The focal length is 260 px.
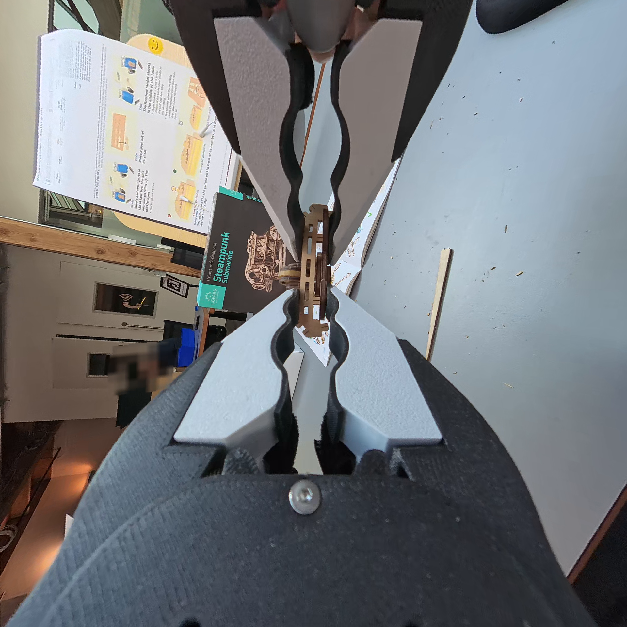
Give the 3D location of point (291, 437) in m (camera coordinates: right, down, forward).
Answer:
(-0.034, 0.196, 0.416)

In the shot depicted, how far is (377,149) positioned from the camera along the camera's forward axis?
10.7cm

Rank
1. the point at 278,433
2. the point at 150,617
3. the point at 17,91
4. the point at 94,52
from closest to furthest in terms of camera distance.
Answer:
1. the point at 150,617
2. the point at 278,433
3. the point at 94,52
4. the point at 17,91

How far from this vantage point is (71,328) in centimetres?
395.5

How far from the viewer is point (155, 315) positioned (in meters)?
4.43

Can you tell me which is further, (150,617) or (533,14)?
(533,14)

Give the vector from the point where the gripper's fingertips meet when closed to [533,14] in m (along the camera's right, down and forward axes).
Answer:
(0.167, -0.212, 0.046)

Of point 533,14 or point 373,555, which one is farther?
point 533,14

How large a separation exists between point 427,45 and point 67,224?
4.63 metres

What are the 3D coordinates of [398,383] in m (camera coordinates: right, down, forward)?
(0.025, 0.021, 0.078)

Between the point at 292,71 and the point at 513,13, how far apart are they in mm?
248

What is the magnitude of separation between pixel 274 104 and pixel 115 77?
613 mm

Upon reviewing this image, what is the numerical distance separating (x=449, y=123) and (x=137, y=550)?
34.9 centimetres

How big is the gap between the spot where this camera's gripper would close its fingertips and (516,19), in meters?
0.28

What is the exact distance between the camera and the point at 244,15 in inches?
3.31

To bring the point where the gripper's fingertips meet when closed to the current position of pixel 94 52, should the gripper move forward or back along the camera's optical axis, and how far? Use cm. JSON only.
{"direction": "forward", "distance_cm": 31.0}

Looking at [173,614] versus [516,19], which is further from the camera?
[516,19]

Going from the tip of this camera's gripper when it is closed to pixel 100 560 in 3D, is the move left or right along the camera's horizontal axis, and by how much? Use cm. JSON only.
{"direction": "left", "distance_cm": 3.4}

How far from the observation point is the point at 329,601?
39 millimetres

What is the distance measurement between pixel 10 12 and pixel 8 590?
24.911 feet

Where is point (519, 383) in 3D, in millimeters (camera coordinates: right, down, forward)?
(142, 48, 181)

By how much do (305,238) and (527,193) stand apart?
0.565ft

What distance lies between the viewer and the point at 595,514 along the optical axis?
0.14 m

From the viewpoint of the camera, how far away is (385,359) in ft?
0.28

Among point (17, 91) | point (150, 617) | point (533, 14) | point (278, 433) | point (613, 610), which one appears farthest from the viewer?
point (17, 91)

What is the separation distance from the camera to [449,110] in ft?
0.85

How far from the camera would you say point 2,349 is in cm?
365.0
